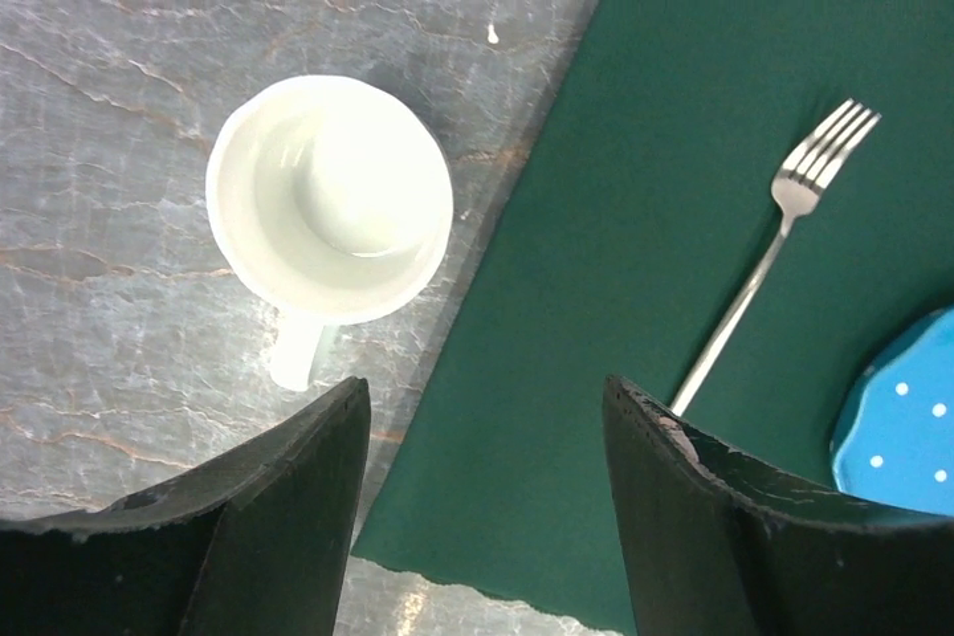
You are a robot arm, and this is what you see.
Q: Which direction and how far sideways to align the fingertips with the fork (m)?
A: right: 0.167
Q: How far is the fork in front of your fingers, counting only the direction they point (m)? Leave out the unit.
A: 0.165
